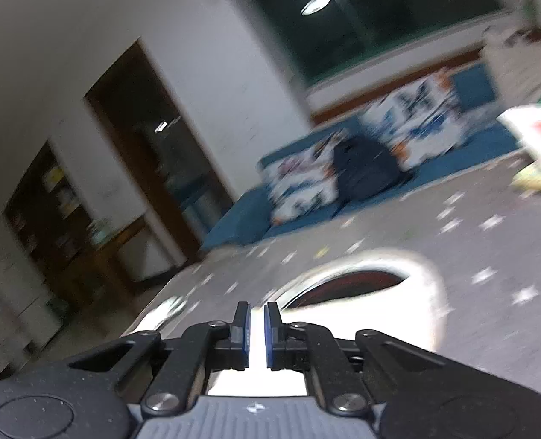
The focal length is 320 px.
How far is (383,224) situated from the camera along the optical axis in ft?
1.88

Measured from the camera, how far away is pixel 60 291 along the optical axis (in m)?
3.75

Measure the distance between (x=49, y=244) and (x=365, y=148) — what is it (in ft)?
14.01

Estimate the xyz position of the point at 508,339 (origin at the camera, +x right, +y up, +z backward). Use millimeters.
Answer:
(230, -111, -223)

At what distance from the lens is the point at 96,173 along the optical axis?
2866 millimetres

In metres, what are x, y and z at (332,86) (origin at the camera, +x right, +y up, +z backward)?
(0.516, 1.096, -2.423)

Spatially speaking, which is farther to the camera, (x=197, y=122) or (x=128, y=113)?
(x=128, y=113)

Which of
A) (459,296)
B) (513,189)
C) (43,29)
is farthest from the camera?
(43,29)

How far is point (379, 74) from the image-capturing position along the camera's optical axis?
7.306 feet

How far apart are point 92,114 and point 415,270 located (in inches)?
120.19

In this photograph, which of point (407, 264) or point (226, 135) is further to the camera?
point (226, 135)

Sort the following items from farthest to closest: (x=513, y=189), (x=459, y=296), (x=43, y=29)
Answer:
(x=43, y=29) → (x=513, y=189) → (x=459, y=296)

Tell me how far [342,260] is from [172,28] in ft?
7.60

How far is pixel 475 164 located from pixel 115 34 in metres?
2.78

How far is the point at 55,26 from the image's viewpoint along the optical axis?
204.4cm

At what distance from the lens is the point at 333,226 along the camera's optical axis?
0.68 m

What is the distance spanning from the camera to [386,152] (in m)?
1.57

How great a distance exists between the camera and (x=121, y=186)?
2845 mm

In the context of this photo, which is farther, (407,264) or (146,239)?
(146,239)

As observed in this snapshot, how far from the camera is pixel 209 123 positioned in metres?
2.32

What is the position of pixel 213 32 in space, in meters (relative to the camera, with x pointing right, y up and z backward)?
(-0.397, 1.362, -1.982)

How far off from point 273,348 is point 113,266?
136.50 inches

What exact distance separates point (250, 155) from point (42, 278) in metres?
3.87
